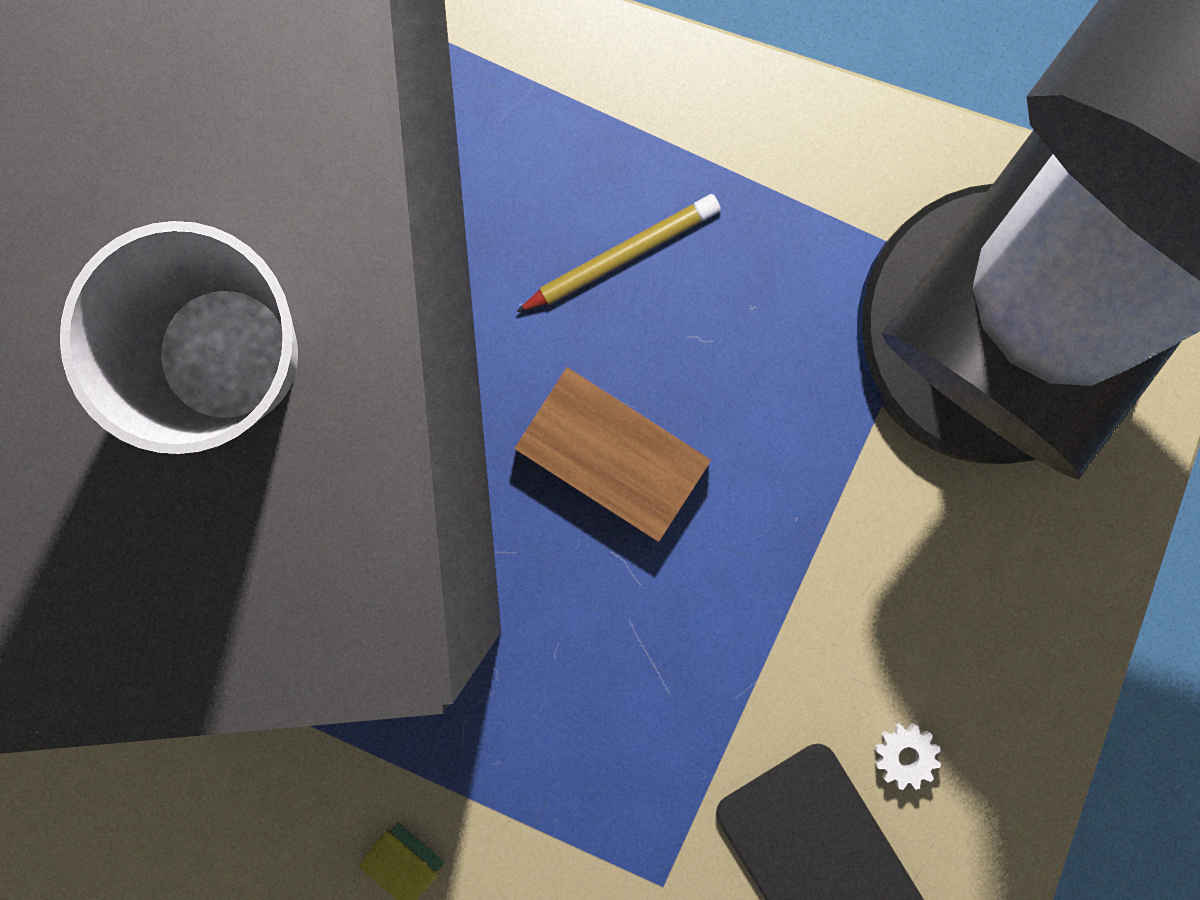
I need to know: is the cup at [177, 338] over 37 cm from the camera? (Y/N) Answer: Y
Estimate depth: the pen at [623, 252]. Answer: approx. 138 cm
How far from the camera would you say the gear at [917, 766] is? Answer: approx. 137 cm
i need the depth for the block at [612, 454] Answer: approx. 136 cm
Distance from the gear at [917, 766] to the pen at [623, 252]? Answer: approx. 30 cm
